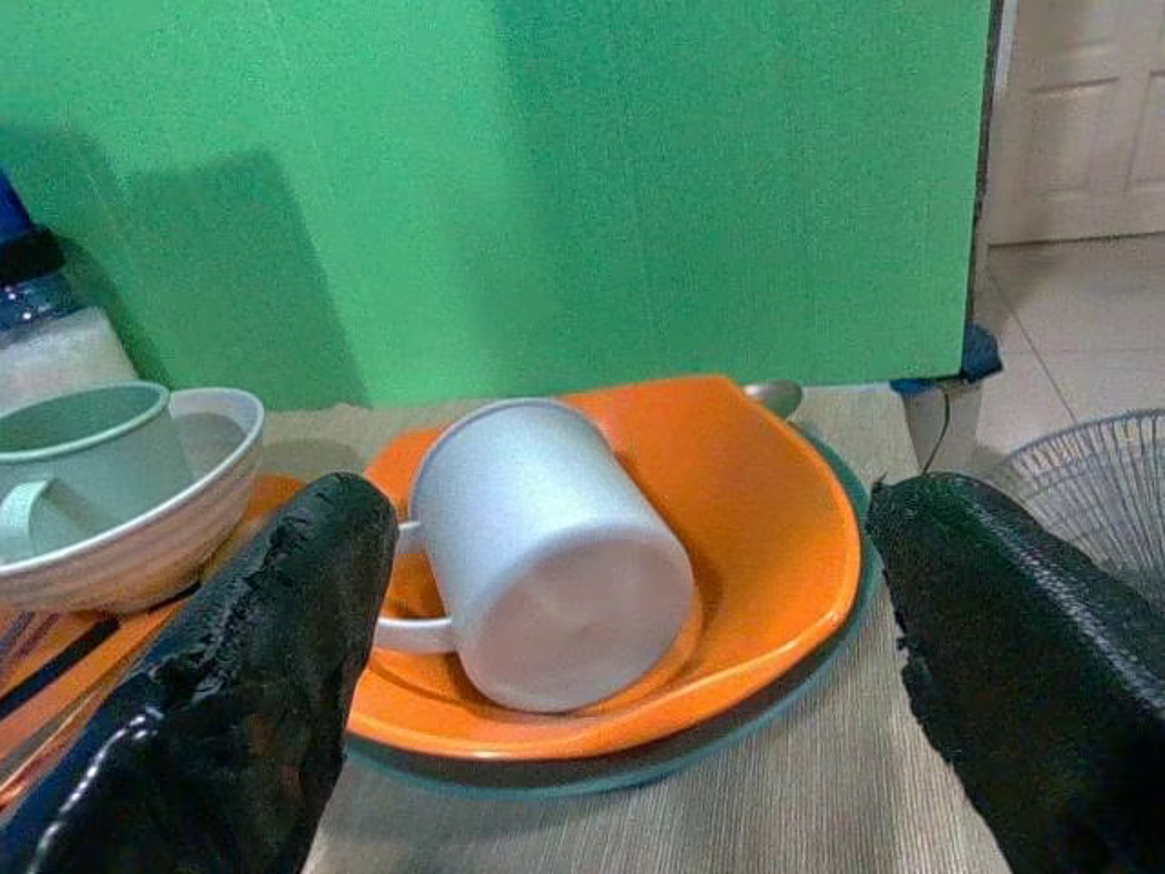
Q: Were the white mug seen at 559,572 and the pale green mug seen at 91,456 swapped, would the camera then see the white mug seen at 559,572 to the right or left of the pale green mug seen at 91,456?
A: Left.
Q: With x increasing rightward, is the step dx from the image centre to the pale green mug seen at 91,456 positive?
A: No.
